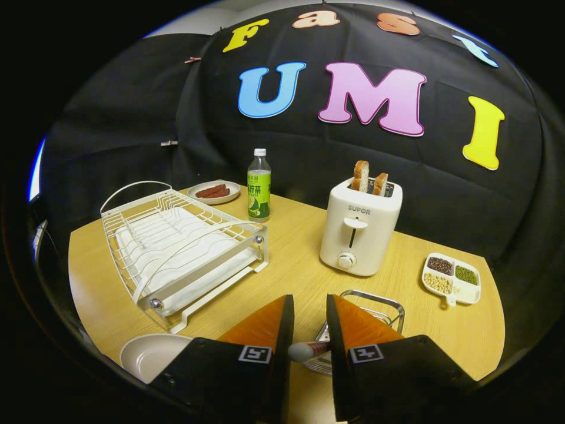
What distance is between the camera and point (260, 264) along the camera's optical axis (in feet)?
1.174

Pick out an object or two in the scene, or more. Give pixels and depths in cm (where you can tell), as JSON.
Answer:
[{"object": "spoon", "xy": [308, 351], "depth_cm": 7.1}, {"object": "white toaster", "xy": [359, 232], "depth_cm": 28.6}, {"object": "white dish rack", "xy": [184, 250], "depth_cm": 37.6}, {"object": "empty white plate", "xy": [150, 355]}, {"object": "wire basket", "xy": [379, 306]}, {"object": "booth table", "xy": [296, 253], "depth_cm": 39.7}]

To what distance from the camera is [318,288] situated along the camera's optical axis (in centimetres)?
30.1

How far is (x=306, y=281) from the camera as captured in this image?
31.9cm

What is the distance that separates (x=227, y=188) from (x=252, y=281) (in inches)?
18.41

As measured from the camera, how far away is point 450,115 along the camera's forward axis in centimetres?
34.7

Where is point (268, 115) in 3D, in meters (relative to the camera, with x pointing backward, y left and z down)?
(-0.655, 0.067, -0.422)

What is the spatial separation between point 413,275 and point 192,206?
26.08 inches

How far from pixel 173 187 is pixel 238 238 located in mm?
845

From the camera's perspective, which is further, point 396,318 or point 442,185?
point 442,185

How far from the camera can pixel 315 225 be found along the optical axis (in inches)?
20.28

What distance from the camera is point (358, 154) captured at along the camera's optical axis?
1.831ft

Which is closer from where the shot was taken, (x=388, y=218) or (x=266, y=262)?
(x=388, y=218)

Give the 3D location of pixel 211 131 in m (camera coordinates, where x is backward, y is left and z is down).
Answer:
(-0.836, 0.366, -0.453)

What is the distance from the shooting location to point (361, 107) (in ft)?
1.603

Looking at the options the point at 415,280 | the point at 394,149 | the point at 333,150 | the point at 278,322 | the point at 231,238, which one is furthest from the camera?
the point at 333,150

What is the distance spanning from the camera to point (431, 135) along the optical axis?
414 mm

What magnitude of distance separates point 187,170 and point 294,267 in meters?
0.960
